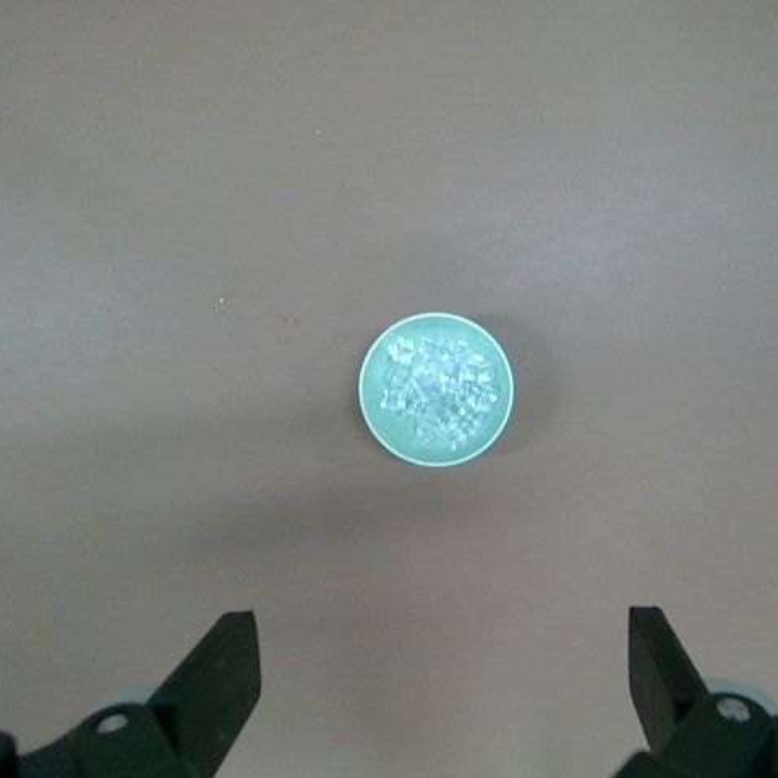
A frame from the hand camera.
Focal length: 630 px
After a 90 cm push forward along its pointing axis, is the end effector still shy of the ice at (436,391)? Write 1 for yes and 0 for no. 0
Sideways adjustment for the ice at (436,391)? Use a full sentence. The side-to-side move that centers the gripper on the ice at (436,391) is 2.9 cm left.
